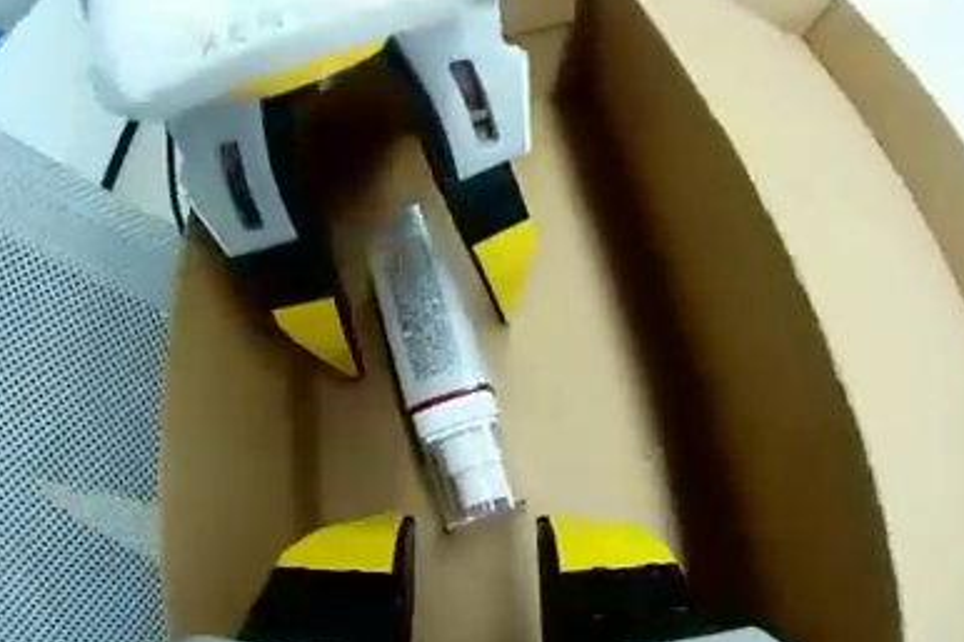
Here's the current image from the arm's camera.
Query: Pretend the robot grabs the box @ (777,355) and brings it to the tube. Does the gripper carry it left or right in the frame?
a) right
b) left
Result: b
Query: Would the gripper, opening to 6 centimeters, be too small for the tube?
a) Yes
b) No
Result: b
